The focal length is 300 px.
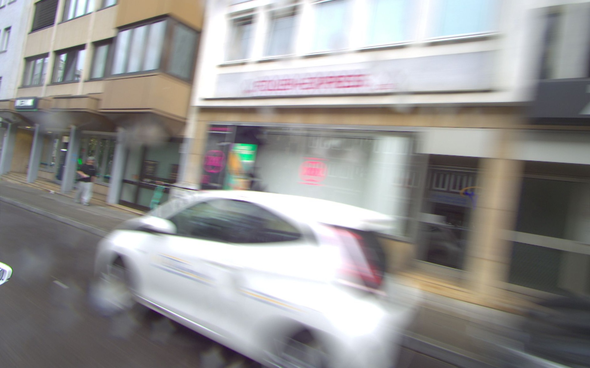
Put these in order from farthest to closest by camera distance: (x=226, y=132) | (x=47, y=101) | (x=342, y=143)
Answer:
(x=47, y=101) > (x=226, y=132) > (x=342, y=143)

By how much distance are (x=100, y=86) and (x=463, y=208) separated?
1338cm

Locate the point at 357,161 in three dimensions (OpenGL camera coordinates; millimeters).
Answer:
(1377, 681, -6854)

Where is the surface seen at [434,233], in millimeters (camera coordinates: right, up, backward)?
(3848, -1116, -8445)

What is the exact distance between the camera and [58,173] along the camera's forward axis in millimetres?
14569

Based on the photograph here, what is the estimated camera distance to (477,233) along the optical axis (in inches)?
228

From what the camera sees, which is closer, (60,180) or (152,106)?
(152,106)

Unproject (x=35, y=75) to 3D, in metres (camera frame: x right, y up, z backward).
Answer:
(-13.58, 5.84, -15.77)

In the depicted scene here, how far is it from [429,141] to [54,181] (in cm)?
1753

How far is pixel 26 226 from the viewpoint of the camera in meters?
6.71

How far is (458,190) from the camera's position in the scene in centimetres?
819

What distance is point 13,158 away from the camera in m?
16.4

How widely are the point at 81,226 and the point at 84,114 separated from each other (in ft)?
16.7

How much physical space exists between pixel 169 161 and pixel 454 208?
8376 mm

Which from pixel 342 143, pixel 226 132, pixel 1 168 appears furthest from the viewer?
pixel 1 168

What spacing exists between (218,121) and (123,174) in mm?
4875

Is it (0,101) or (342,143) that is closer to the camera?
(342,143)

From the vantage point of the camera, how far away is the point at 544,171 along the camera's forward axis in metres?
5.41

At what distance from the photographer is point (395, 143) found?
5.91 meters

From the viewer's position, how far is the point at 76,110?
10350 millimetres

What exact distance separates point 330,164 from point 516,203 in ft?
12.2

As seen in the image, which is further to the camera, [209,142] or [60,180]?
[60,180]

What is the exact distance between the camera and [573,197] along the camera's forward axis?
5.22 m
